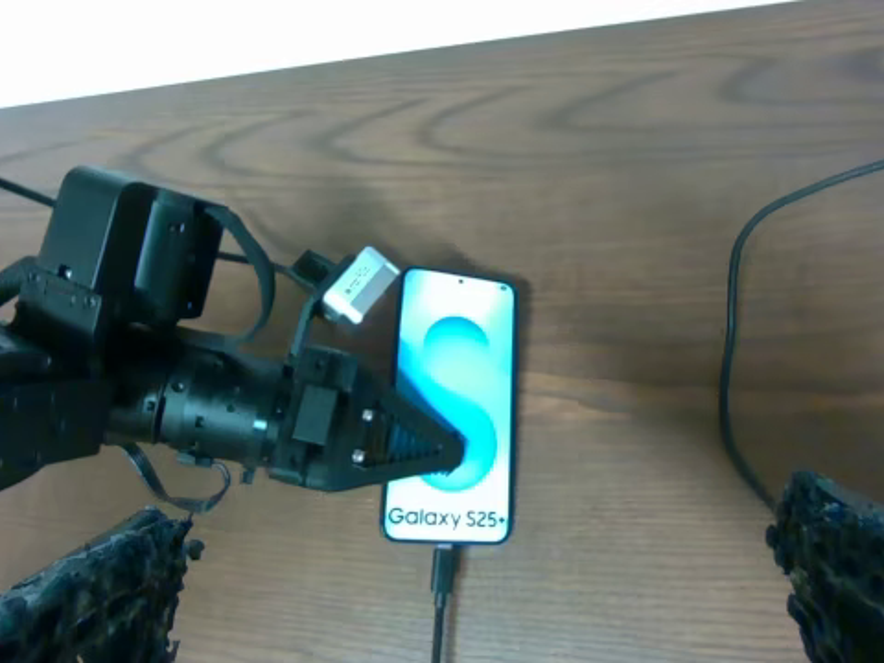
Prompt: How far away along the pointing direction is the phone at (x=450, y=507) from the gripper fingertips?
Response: The remaining forward travel before the fingers are even with the phone is 196 millimeters.

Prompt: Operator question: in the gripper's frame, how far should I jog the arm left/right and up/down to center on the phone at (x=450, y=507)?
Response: The alignment correction needed for the phone at (x=450, y=507) in the tool frame is 4 millimeters to the left and 163 millimeters down.

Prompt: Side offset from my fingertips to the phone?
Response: The lateral shift required before the jaws line up with the phone is 4 millimeters to the left.

